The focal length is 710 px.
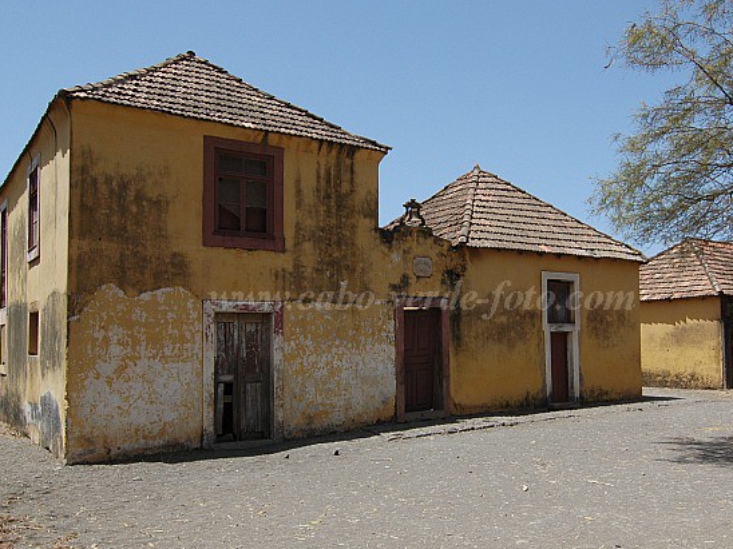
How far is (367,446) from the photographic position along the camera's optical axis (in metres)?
11.8

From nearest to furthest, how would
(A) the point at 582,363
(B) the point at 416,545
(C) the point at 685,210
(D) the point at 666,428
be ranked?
(B) the point at 416,545, (C) the point at 685,210, (D) the point at 666,428, (A) the point at 582,363

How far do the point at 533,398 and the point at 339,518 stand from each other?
32.6 ft

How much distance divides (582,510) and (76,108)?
925cm

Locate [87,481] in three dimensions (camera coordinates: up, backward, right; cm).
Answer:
(-273, -955, -364)

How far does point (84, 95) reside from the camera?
36.8 ft

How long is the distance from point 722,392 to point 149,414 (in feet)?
56.1

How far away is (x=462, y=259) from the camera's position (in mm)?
15753

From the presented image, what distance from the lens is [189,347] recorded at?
1179cm

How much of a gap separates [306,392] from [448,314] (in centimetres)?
397

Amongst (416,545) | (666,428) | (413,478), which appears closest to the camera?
(416,545)

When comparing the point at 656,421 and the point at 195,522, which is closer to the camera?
the point at 195,522

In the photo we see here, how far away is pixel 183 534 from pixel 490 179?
14175 mm

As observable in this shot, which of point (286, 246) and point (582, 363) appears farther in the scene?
point (582, 363)

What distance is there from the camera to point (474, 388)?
1554 centimetres

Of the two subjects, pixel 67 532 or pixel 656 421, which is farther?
pixel 656 421

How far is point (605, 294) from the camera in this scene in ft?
58.5

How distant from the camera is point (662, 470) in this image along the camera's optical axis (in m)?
9.26

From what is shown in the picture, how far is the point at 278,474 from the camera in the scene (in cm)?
979

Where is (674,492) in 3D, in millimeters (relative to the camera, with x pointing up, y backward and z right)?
(-2559, -7996, 3617)

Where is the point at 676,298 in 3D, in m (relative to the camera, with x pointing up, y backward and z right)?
(-0.77, -22.30, 10.04)

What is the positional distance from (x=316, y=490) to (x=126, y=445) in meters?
3.86

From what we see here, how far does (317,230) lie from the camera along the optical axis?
1334 cm
